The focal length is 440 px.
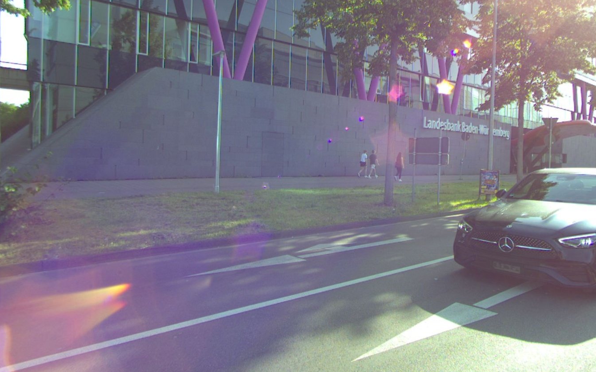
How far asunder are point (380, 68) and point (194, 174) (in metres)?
10.0

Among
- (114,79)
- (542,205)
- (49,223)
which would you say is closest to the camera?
(542,205)

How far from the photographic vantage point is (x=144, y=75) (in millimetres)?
19241

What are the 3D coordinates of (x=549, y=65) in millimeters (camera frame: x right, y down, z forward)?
(11289, -5244, 19729)

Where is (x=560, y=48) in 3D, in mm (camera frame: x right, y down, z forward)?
(10169, -5136, 16987)

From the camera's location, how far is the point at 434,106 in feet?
122

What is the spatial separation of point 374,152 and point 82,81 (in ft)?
54.7

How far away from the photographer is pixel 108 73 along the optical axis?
805 inches

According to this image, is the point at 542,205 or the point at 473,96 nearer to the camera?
the point at 542,205

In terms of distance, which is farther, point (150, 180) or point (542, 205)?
point (150, 180)

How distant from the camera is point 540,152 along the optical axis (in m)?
49.8

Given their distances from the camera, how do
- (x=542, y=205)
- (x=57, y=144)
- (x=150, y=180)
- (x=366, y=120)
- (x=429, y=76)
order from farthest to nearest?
(x=429, y=76)
(x=366, y=120)
(x=150, y=180)
(x=57, y=144)
(x=542, y=205)

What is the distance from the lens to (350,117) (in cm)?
2818

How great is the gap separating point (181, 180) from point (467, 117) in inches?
1079

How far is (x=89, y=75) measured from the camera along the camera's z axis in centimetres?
1991

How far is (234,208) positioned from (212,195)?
2.74m

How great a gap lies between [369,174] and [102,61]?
629 inches

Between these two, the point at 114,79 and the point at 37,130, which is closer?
the point at 37,130

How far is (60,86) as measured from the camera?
813 inches

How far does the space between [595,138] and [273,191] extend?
60.9m

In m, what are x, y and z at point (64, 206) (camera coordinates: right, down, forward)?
(-5.80, 0.49, 10.94)

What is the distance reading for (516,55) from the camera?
21.2 meters

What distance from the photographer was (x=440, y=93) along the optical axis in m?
37.3
